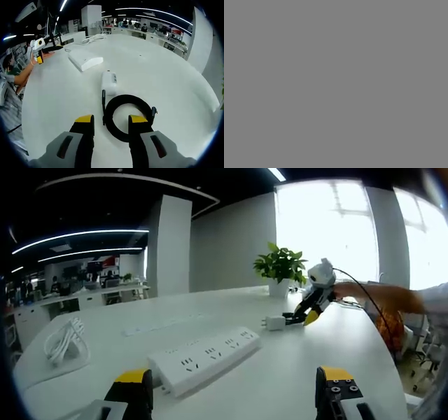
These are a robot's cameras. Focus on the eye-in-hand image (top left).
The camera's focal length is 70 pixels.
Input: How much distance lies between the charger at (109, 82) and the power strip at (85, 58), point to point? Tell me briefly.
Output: 15.5 cm or so.
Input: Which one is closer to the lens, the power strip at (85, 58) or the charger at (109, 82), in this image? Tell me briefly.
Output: The charger, it seems.
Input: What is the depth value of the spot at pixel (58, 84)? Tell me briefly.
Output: Somewhere near 20.2 cm.
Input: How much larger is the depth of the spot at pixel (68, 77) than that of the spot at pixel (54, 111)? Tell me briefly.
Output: By about 9.5 cm.
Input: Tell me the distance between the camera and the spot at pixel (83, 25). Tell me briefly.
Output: The spot at pixel (83, 25) sits about 354.1 cm away.
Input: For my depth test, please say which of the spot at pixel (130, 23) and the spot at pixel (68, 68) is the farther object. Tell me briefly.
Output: Farther: the spot at pixel (130, 23)
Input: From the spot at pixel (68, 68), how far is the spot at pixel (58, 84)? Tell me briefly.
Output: Just about 9.3 cm.
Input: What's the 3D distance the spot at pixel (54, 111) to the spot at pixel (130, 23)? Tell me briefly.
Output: Around 496.1 cm, point to point.
